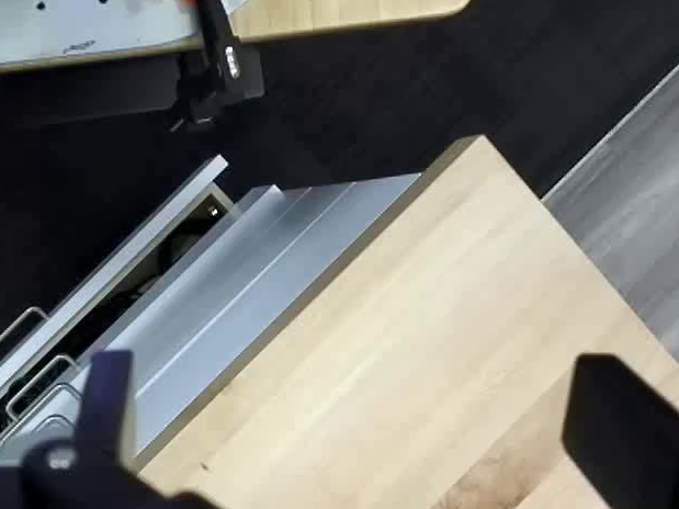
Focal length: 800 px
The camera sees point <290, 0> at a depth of 56.4 cm.
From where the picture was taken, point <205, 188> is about 110.3 cm away.
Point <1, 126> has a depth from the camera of 117.6 cm.
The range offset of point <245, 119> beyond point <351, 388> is 85.7 cm.
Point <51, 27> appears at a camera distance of 50.6 cm.
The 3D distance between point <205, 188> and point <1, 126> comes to 35.2 cm.
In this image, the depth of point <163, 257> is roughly 116.2 cm.
